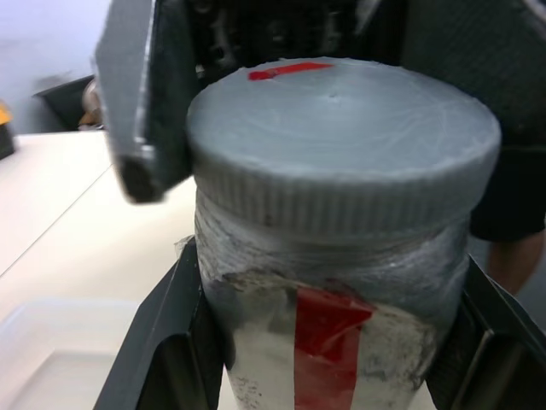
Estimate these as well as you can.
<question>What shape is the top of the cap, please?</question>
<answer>The top of the cap is round.</answer>
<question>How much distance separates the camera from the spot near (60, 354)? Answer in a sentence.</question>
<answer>The spot near (60, 354) has a depth from the camera of 25.7 centimetres.</answer>
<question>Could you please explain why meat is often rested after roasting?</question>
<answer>Resting helps the meat hold on to its juices when it is cut.</answer>
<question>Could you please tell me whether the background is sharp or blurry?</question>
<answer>The background is blurry.</answer>
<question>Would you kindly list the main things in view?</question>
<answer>A capped container, dark gripper parts, a pale tabletop</answer>
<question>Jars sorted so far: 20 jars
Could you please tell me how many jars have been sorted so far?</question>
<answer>20 jars</answer>
